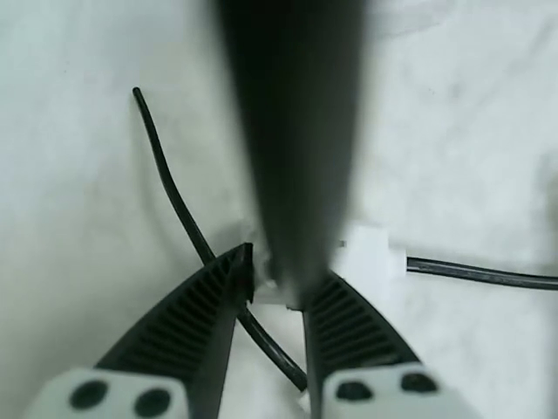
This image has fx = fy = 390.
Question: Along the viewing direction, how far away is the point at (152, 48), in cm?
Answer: 16.4 cm.

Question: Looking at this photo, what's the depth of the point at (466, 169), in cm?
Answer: 15.1 cm.

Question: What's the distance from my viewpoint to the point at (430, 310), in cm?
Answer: 14.6 cm.

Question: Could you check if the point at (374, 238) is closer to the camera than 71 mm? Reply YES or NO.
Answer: NO.

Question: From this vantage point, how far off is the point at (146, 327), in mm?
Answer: 93 mm.

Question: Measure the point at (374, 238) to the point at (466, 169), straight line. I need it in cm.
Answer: 4.5 cm.

